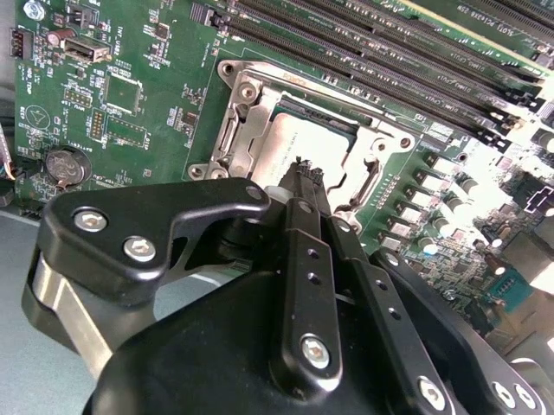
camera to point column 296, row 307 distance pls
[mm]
It's 72 millimetres away.

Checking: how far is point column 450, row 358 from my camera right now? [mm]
92 millimetres.

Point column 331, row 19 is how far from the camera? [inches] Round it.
It's 6 inches away.

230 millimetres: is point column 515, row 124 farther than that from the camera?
No.

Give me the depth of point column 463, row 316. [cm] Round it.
The depth is 23 centimetres.

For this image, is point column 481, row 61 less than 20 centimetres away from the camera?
Yes.

